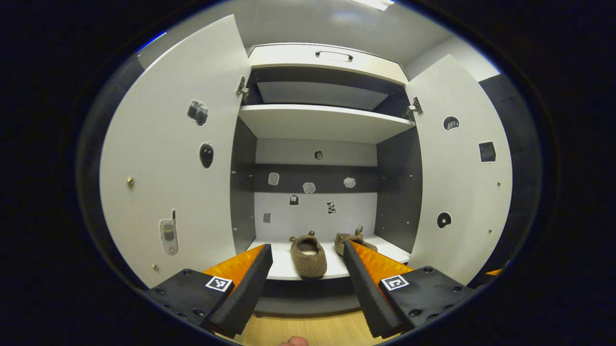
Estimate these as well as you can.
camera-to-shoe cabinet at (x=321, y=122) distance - 42.2cm.
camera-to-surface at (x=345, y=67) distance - 33.2cm.
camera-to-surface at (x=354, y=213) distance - 60.3cm.
